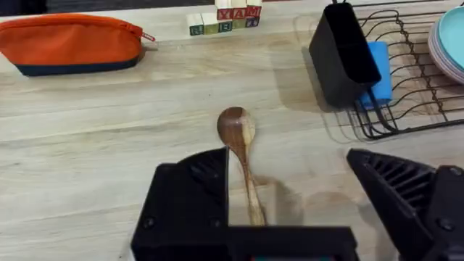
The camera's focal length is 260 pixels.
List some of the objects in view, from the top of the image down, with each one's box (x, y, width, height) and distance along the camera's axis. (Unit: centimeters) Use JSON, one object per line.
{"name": "black plastic utensil holder", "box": [310, 3, 71, 105], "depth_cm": 47.7}
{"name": "plastic plate", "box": [439, 7, 25, 63], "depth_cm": 54.9}
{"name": "black wire dish rack", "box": [349, 8, 115, 132], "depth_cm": 54.4}
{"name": "wooden letter block", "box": [202, 13, 17, 22], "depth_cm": 53.1}
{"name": "orange pencil case", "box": [0, 14, 154, 62], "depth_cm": 45.0}
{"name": "wooden letter block", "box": [187, 14, 17, 22], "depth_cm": 52.8}
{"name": "wooden letter block", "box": [246, 17, 14, 11], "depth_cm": 55.8}
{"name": "wooden letter block", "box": [233, 19, 13, 11], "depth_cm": 55.3}
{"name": "wooden letter block", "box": [219, 20, 14, 13], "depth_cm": 54.6}
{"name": "blue sponge", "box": [360, 41, 32, 68], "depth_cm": 45.6}
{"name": "wooden spoon", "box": [217, 107, 48, 118], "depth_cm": 47.3}

